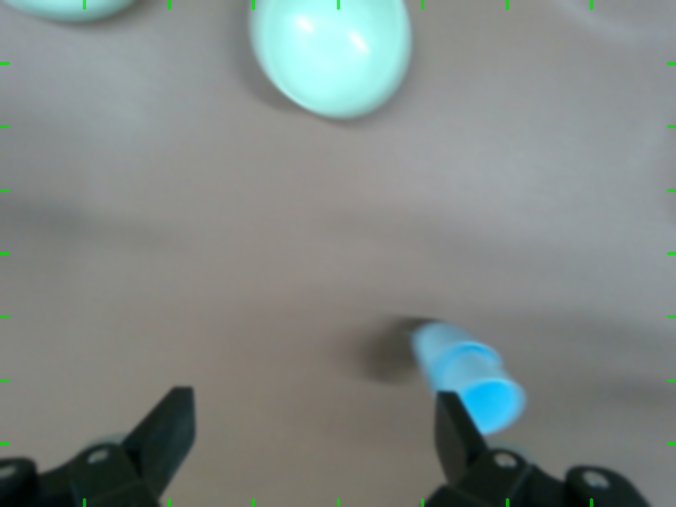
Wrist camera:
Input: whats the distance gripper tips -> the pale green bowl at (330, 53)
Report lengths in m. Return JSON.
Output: {"answer_m": 0.359}
